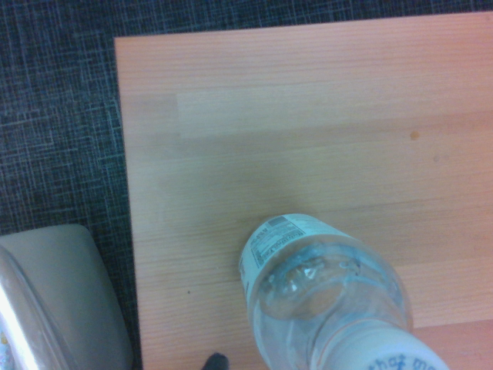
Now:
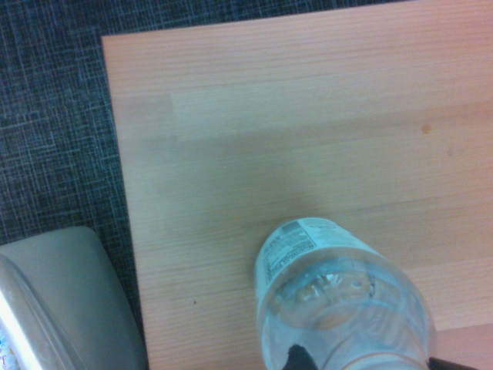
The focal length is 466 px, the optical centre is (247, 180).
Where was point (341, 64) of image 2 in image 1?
[337, 72]
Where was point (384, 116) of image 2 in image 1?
[375, 122]
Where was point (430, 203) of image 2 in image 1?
[416, 206]
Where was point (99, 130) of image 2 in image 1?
[98, 131]
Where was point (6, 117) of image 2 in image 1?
[7, 114]
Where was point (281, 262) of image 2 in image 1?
[272, 248]
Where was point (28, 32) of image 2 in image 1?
[33, 33]
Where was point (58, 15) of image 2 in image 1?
[63, 18]
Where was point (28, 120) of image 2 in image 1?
[28, 118]
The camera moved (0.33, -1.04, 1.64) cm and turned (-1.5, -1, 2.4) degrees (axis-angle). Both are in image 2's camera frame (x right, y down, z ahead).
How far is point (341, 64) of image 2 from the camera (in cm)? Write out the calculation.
In image 1: (337, 72)
Lens distortion: small
Without the rotation = (337, 72) rotated by (1.5, 1, -2.4) degrees = (341, 55)
Disparity in y = 55 − 64 = -9 px, too small to triangulate
Estimated depth ≈ 30.2 cm
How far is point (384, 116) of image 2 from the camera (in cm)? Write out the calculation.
In image 1: (375, 122)
Lens distortion: small
Without the rotation = (375, 122) rotated by (1.5, 1, -2.4) degrees = (381, 104)
Disparity in y = 104 − 116 = -12 px
Pixels from centre = 104 − 180 = -76 px
Depth = (focal length × move down − pixels from centre × move ahead) ÷ disparity = (466 × (-1.04) − (-76) × 1.64) ÷ (-12) = (-484.64 − (-124.64)) ÷ (-12) = -360 ÷ (-12) = 30.0 cm
